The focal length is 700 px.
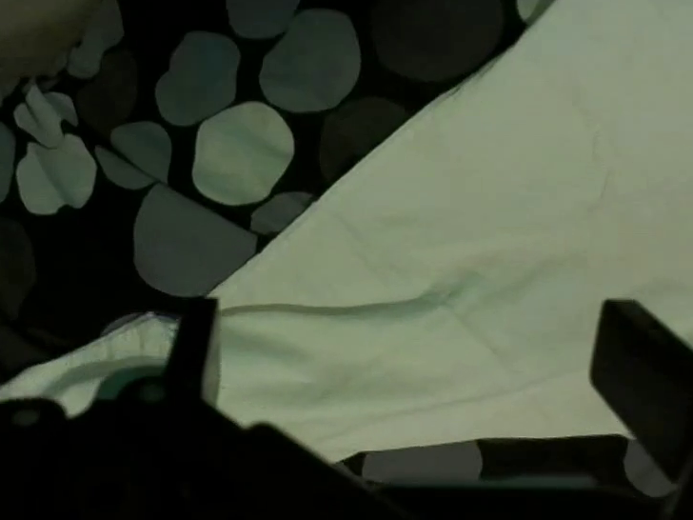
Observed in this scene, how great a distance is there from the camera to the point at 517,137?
0.478m

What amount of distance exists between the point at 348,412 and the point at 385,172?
0.177m

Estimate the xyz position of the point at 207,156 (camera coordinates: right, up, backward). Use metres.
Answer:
(-0.107, 0.079, -0.525)

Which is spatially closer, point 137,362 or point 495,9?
point 495,9

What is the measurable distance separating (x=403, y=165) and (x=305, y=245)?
90mm

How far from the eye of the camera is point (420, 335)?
0.515 meters

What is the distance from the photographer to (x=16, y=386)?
54.9 cm

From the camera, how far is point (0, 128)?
2.096 ft

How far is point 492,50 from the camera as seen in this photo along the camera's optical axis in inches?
18.17

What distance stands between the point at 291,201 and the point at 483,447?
0.276m

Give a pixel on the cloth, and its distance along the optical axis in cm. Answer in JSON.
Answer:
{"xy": [562, 226], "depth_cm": 50.9}

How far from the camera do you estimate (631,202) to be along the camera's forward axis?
1.651 ft

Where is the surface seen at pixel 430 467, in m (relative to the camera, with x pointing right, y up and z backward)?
(0.071, -0.180, -0.621)

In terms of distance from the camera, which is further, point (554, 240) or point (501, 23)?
point (554, 240)

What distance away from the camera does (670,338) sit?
143mm

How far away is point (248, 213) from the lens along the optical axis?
51.5 centimetres

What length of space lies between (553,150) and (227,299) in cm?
25.2

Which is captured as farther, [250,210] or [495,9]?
[250,210]
